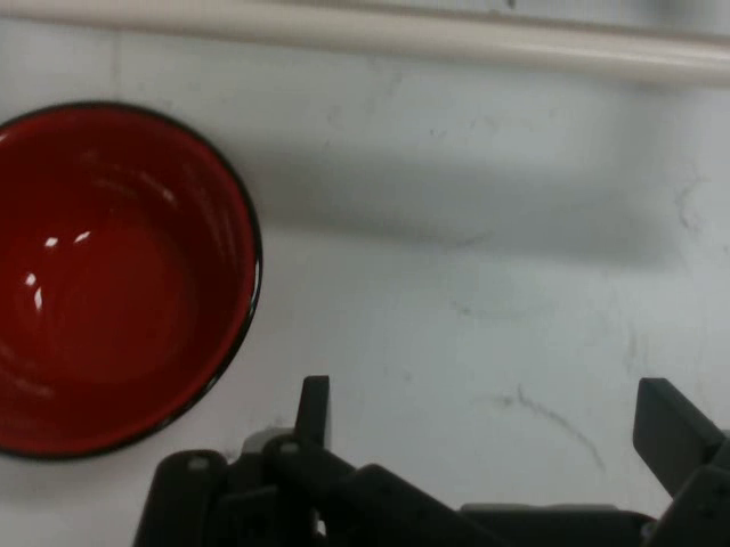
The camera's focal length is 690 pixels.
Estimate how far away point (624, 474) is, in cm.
32.5
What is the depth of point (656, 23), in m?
0.386
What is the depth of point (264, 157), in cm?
36.3
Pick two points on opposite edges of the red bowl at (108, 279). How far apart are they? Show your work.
Real span ≈ 14.7 cm
Edge pixels: (130, 106), (130, 442)
Span in pixels = 442 - 106 = 336 px
